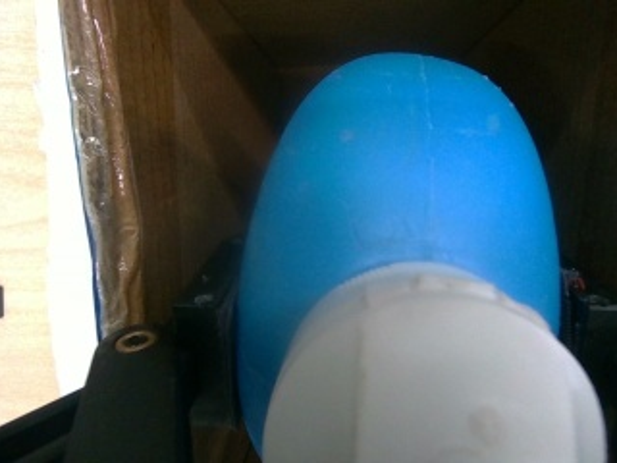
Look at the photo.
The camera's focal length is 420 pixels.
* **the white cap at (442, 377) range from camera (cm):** 5.1
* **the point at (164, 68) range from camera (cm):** 8.8
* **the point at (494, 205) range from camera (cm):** 7.1
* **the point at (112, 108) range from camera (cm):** 7.0
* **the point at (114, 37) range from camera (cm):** 7.1
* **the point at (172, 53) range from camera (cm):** 9.2
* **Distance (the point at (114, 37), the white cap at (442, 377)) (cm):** 7.2
